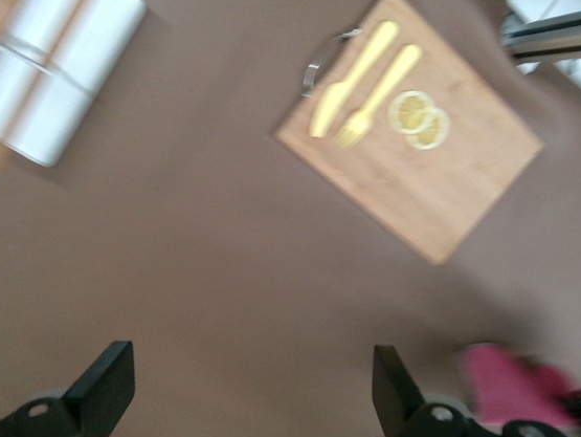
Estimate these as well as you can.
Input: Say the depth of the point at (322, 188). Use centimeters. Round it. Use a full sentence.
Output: The point at (322, 188) sits 58 cm from the camera.
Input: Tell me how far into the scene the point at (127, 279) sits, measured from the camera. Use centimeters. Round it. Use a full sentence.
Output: The image puts the point at (127, 279) at a depth of 56 cm.
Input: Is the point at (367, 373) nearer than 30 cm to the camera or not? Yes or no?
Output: No.
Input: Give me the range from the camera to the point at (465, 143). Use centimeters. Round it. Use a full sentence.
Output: Measured from the camera, the point at (465, 143) is 59 cm away.
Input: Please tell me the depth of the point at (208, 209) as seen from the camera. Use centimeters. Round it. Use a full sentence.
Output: Judging by eye, the point at (208, 209) is 56 cm from the camera.
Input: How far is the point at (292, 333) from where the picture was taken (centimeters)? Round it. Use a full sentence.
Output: In camera coordinates, the point at (292, 333) has a depth of 64 cm.
